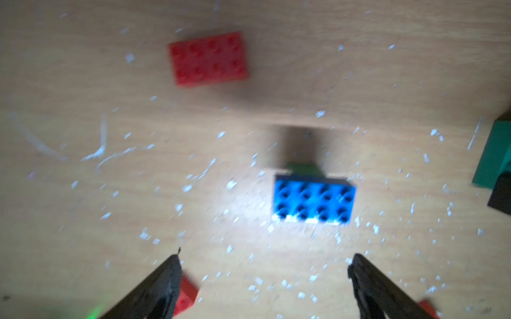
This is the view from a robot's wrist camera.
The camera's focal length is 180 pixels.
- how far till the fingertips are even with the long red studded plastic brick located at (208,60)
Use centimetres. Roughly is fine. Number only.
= 11
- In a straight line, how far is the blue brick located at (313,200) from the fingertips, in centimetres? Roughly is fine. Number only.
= 6
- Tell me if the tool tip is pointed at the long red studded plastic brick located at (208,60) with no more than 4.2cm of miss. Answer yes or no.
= no
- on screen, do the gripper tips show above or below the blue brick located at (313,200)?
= below
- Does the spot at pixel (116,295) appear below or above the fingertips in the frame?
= below
